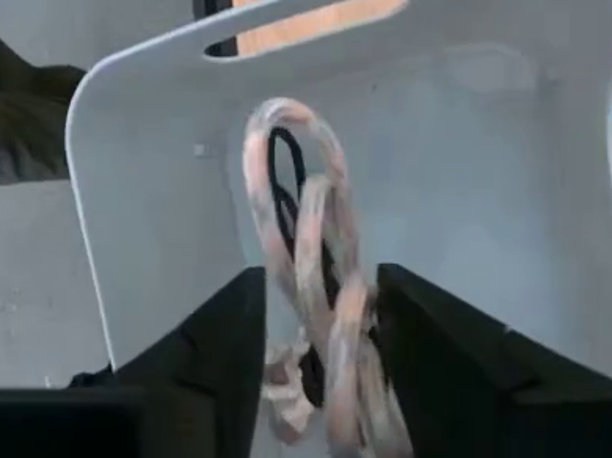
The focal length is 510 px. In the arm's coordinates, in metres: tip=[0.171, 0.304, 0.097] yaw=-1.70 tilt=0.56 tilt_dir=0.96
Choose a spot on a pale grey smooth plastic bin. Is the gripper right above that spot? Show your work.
Pale grey smooth plastic bin: pixel (459, 87)
Where the gripper would land: (425, 222)
Offset right in the image ~ 0.011 m
Offset up in the image ~ 0.051 m
Image right, in the arm's axes = (cos(yaw), sin(yaw)) = (cos(-1.70), sin(-1.70)) = (-0.129, -0.992)
Image up, in the arm's axes = (-sin(yaw), cos(yaw)) = (0.992, -0.129)
Move = offset right * image right + offset up * image up = 0.011 * (-0.129, -0.992) + 0.051 * (0.992, -0.129) = (0.049, -0.017) m
New position = tip + move = (0.171, 0.304) + (0.049, -0.017) = (0.220, 0.287) m
Distance to move = sqrt(0.049**2 + (-0.017)**2) = 0.052 m
Lined up (within 0.02 m)? 0.052 >= 0.02, so no
